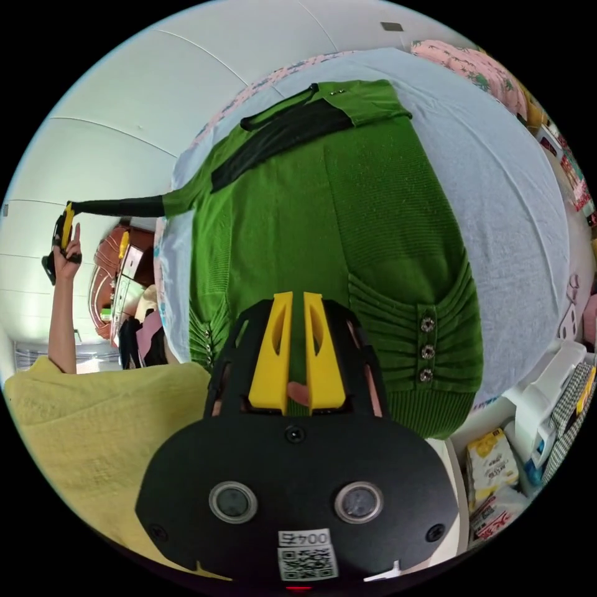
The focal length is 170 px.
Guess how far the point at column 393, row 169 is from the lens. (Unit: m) about 0.186 m
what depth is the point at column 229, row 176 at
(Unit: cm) about 34.1 cm
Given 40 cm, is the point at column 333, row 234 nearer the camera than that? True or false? true
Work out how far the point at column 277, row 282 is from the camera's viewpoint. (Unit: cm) about 26.7 cm
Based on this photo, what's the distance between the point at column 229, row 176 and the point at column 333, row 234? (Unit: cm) about 32.7 cm
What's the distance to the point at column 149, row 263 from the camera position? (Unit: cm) about 110.0 cm
